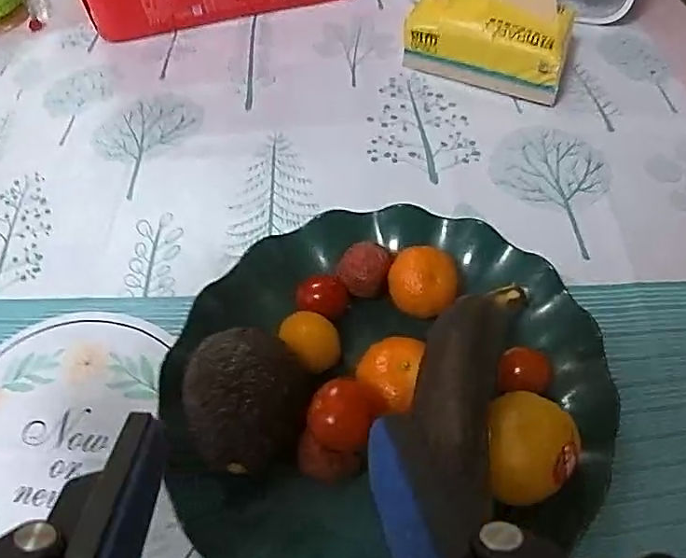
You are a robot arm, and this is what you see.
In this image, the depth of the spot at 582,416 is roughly 10.6 inches.
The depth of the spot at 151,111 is 17.9 inches.
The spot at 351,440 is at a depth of 9.7 inches.
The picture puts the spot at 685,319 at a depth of 12.5 inches.
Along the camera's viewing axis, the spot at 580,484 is 9.7 inches out.
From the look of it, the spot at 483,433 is 9.0 inches from the camera.
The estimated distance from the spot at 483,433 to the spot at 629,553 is 4.7 inches.
